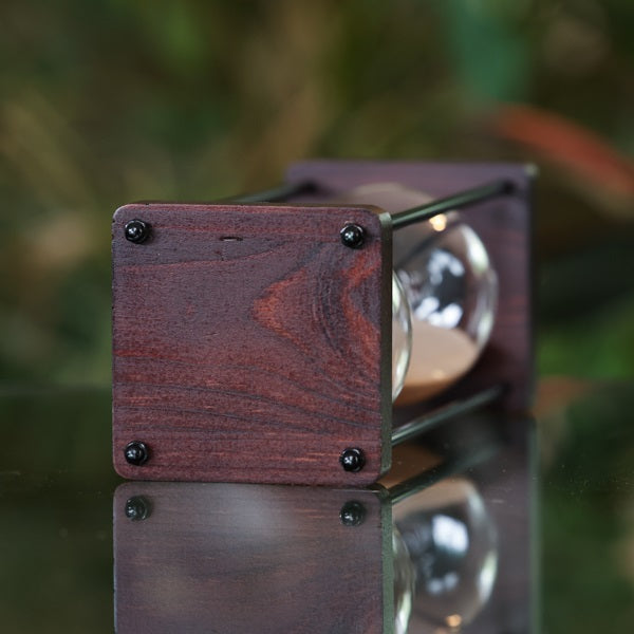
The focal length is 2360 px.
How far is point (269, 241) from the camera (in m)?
0.61
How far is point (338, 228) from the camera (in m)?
0.60
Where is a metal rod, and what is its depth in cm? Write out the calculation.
Location: (452, 203)
Edges: (392, 222), (514, 183)
Size in pixels = sqrt((514 - 392)^2 + (222 - 183)^2) = 128 px
Actual size ≈ 3.7 cm
Distance = focal length * actual size / size in pixels = 2360 * 3.7 / 128 = 68.2 cm
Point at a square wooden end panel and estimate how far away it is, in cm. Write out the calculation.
Location: (252, 343)
Edges: (114, 229), (387, 455)
Size in pixels = sqrt((387 - 114)^2 + (455 - 229)^2) = 354 px
Actual size ≈ 9.1 cm
Distance = focal length * actual size / size in pixels = 2360 * 9.1 / 354 = 60.7 cm
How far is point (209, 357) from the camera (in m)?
0.61
